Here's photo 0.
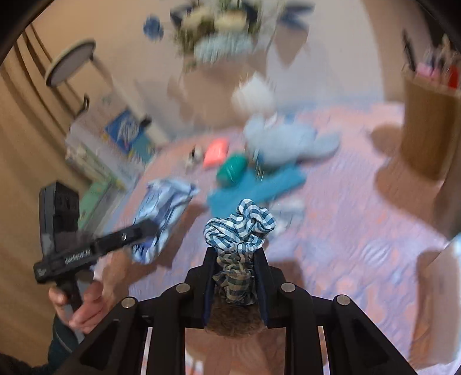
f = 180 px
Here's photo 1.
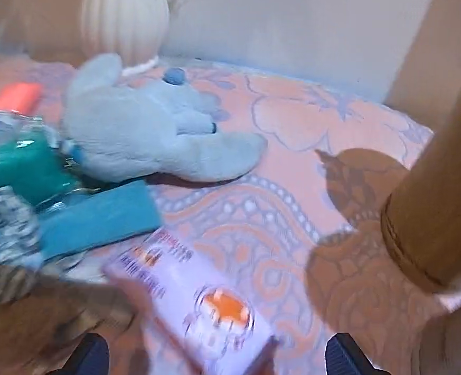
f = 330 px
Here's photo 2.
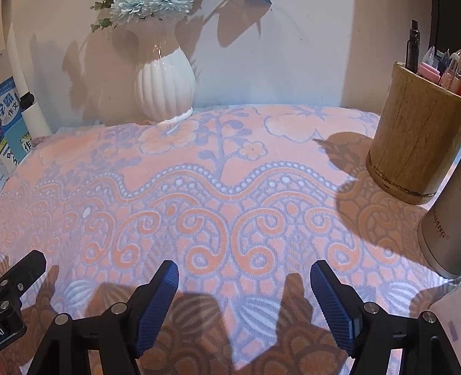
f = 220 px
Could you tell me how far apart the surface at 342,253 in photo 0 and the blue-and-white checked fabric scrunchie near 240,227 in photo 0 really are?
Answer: 10.3 centimetres
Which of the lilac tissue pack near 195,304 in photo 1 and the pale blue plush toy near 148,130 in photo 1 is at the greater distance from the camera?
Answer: The pale blue plush toy
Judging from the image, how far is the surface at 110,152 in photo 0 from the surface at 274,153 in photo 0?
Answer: 49.3 centimetres
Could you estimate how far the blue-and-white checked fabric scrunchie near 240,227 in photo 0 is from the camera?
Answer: 11.6 centimetres
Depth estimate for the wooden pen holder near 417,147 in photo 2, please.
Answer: 13.0 centimetres
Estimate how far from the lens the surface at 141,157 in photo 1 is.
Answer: 17.6 centimetres
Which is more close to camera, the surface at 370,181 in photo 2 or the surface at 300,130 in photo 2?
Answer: The surface at 370,181 in photo 2
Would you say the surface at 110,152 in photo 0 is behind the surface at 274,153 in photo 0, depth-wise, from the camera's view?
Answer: Yep
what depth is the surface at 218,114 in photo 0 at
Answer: 46.4 centimetres
